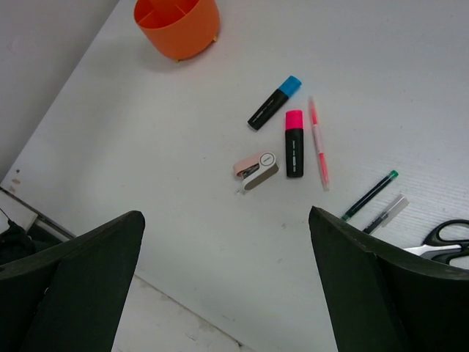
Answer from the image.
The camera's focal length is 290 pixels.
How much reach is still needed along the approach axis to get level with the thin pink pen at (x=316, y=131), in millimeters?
Approximately 247 millimeters.
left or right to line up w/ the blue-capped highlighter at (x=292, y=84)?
The blue-capped highlighter at (x=292, y=84)? right.
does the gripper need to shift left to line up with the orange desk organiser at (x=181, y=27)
Yes
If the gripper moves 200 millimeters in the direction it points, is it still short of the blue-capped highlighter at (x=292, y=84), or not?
Yes
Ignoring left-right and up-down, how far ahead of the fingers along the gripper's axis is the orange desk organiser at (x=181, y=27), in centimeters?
Roughly 43.0 centimeters ahead of the tips.
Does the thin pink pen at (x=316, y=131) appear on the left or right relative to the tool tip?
Right, as far as I can tell.
